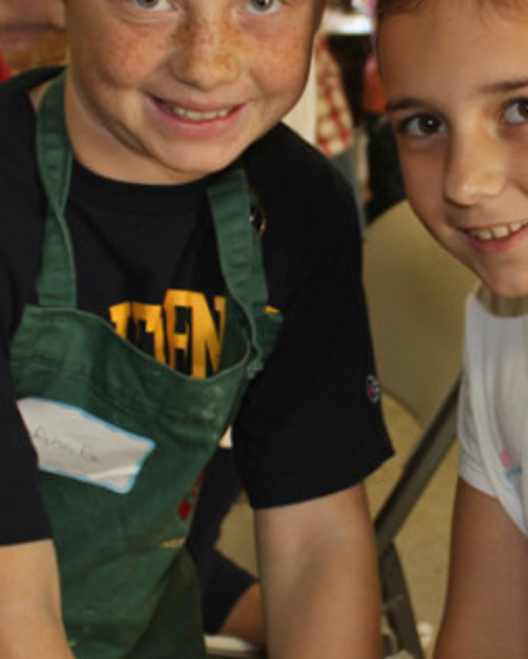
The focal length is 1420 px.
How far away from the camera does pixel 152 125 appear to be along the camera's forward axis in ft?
2.88

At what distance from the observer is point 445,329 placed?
171 cm

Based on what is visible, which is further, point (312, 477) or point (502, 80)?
point (312, 477)

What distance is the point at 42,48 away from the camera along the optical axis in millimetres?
1735

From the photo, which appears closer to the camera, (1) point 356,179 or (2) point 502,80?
(2) point 502,80

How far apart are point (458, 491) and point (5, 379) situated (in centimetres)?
34

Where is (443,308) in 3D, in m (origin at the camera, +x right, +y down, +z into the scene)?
(0.22, -0.03, 1.74)

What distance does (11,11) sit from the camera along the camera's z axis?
6.47 feet

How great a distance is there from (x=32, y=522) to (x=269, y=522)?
24 centimetres

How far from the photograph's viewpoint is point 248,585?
209 cm

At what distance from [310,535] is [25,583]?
253 mm

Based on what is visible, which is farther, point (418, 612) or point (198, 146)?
point (418, 612)

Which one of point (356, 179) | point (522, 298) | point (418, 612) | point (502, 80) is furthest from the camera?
point (356, 179)

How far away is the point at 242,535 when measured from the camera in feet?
8.35

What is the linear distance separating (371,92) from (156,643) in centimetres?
323

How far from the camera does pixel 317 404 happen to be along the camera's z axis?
3.35 ft

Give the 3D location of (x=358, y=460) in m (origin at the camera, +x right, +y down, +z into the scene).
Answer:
(0.07, 0.10, 1.04)

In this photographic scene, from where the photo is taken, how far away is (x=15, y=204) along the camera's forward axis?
2.94 feet

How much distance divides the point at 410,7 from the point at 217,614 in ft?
4.39

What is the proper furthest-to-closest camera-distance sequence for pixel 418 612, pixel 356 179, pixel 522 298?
pixel 356 179, pixel 418 612, pixel 522 298

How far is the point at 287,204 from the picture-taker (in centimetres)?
101

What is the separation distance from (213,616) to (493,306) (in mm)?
1148

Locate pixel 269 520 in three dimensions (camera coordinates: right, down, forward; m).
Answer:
(0.00, 0.14, 1.04)
